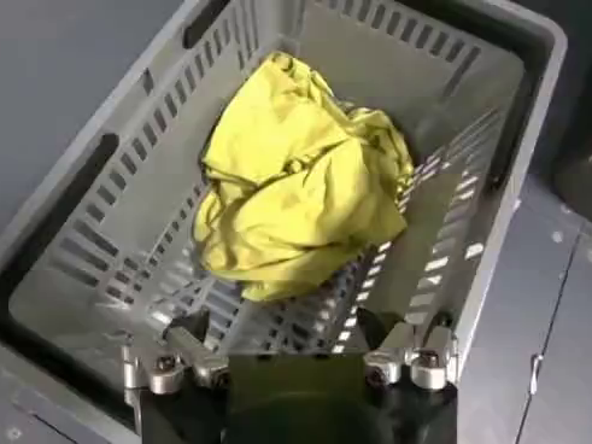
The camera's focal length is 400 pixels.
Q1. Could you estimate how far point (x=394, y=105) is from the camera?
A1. around 57 centimeters

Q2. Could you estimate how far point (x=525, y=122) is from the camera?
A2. around 36 centimeters

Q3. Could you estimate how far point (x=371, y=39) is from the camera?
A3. around 51 centimeters

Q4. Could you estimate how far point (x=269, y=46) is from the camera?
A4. around 57 centimeters

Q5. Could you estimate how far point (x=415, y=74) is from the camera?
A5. around 51 centimeters

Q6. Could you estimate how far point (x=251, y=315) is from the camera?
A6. around 52 centimeters

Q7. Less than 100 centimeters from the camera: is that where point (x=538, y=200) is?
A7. yes

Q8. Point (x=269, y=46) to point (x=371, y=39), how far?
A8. around 15 centimeters

